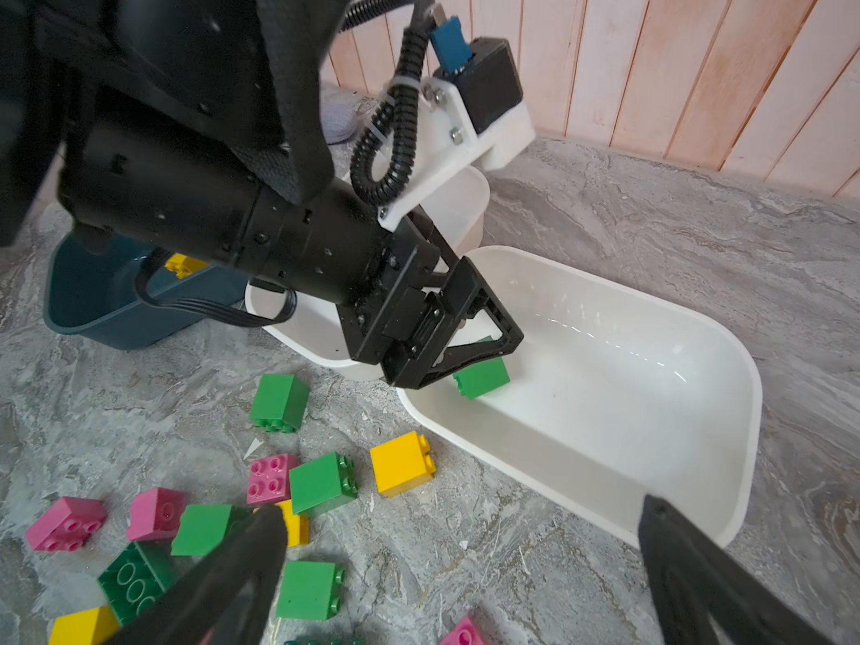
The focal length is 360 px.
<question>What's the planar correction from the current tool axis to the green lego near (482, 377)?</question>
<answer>Move 2.4 cm to the right and 9.0 cm down.</answer>
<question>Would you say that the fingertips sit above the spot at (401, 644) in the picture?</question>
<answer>Yes.</answer>
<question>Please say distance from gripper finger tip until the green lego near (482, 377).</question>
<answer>Around 20.6 cm to the green lego near (482, 377).</answer>
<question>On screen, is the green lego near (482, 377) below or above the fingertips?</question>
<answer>The green lego near (482, 377) appears above the fingertips in the picture.</answer>
